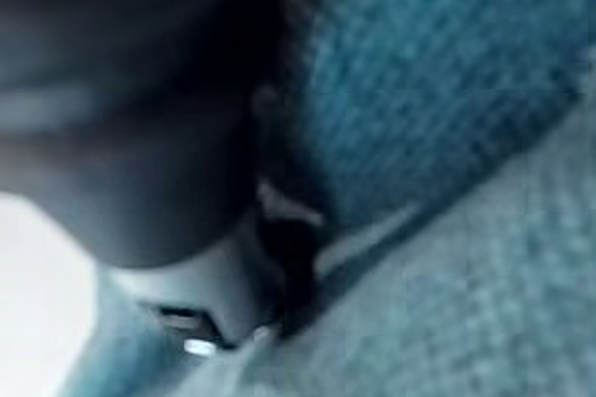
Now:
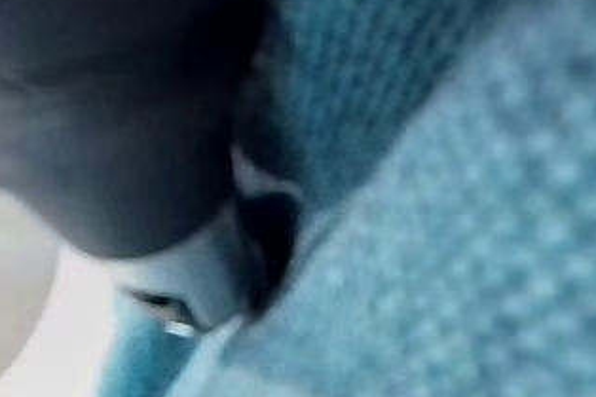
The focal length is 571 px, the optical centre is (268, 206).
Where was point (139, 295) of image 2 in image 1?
on the gripper
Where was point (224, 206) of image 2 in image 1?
on the gripper
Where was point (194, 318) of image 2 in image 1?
on the gripper
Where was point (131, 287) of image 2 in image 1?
on the gripper
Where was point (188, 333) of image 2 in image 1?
on the gripper
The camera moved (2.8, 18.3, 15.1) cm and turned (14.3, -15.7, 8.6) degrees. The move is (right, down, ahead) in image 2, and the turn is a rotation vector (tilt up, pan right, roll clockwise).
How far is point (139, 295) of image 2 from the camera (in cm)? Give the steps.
Match in image 1: it moves with the camera, so can't triangulate
Estimated depth ~ 9.0 cm
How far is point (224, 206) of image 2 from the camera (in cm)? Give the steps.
Match in image 1: it moves with the camera, so can't triangulate
Estimated depth ~ 8.0 cm
